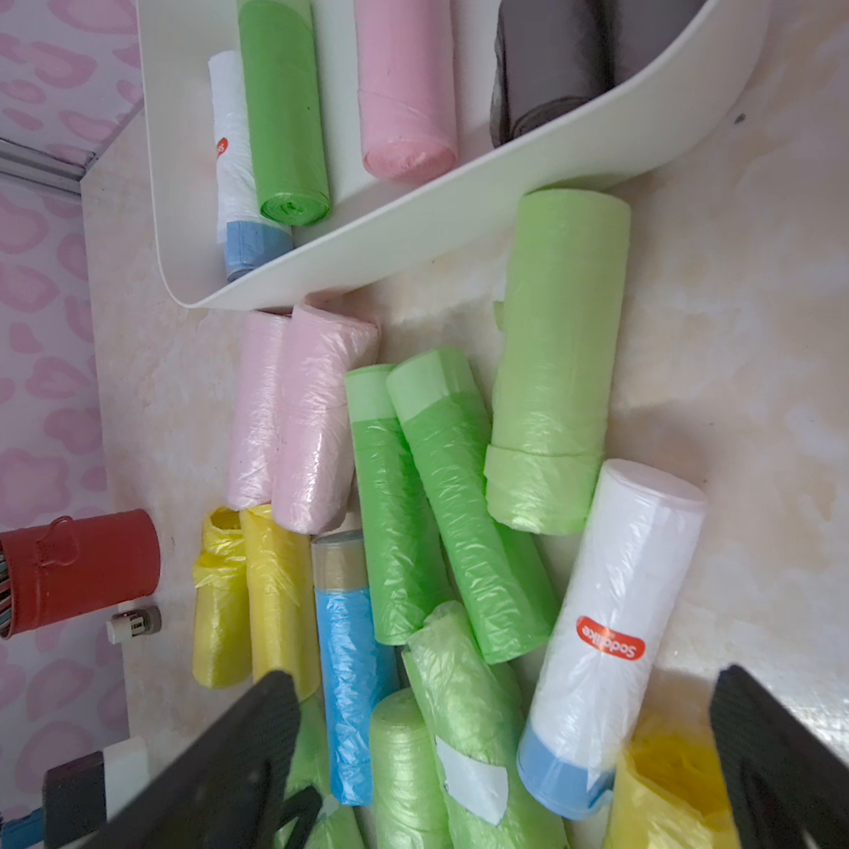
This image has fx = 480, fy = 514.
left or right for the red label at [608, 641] right
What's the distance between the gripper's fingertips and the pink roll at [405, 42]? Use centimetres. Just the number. 27.0
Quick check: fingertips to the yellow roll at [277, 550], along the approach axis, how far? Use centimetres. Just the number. 18.8
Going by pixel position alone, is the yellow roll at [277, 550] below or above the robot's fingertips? above
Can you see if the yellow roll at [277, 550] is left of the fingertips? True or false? true
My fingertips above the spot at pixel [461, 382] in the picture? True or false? false
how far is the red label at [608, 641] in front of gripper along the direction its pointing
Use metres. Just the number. 0.075
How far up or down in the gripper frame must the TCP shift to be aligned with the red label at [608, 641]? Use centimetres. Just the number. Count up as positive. -7.2
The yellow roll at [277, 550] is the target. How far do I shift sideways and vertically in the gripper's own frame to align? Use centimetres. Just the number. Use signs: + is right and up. -14.9, -12.5
